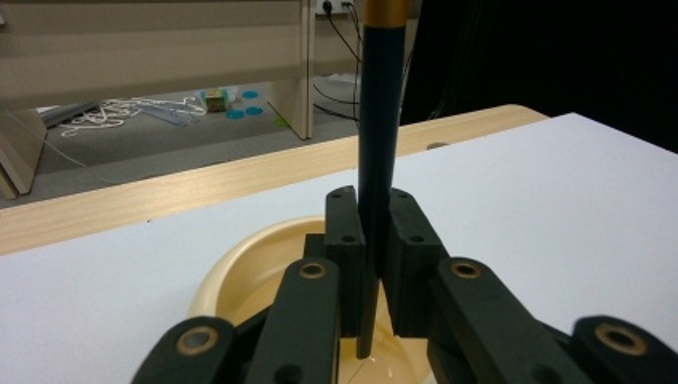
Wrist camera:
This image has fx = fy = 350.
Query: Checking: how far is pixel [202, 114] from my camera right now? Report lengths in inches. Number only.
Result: 78.8
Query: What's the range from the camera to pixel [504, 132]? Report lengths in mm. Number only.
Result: 468
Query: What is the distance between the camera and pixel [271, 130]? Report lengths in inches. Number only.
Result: 74.5
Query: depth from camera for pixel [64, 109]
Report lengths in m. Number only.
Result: 1.852
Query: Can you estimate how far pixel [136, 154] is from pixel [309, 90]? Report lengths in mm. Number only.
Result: 863
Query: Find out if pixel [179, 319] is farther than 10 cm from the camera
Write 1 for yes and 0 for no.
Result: 1
